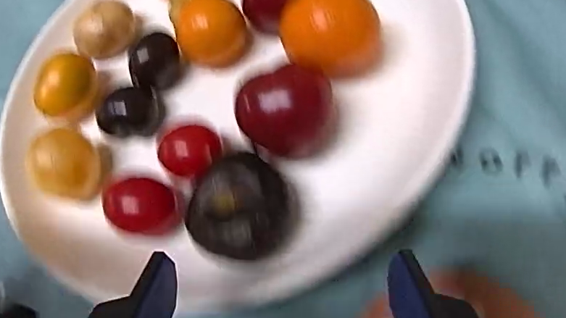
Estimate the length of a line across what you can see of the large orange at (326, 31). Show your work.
Real size ≈ 4.5 cm
Edge pixels: (280, 31), (380, 31)
Size in the image = 380 - 280 = 100 px
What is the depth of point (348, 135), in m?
0.20
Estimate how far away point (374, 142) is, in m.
0.19
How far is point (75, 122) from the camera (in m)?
0.24
